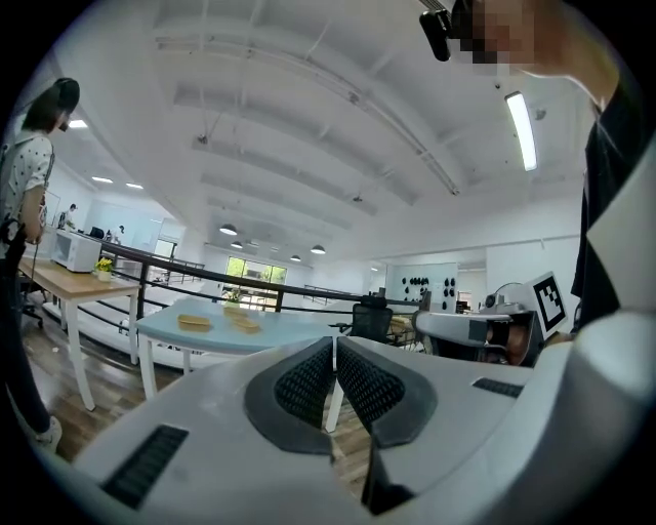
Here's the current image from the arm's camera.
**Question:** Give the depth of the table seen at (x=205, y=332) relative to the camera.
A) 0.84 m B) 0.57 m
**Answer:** B) 0.57 m

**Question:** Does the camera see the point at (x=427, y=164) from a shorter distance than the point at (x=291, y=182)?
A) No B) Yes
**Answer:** B) Yes

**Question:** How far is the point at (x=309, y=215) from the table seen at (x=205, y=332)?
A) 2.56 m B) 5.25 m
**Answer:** B) 5.25 m

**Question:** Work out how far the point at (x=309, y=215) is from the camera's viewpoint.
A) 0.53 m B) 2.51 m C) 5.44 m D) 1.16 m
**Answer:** C) 5.44 m

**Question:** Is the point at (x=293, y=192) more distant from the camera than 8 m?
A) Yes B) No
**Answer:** B) No

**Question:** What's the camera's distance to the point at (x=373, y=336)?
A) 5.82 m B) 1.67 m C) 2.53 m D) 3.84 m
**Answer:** B) 1.67 m

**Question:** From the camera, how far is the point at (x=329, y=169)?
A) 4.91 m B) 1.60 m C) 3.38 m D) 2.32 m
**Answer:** C) 3.38 m

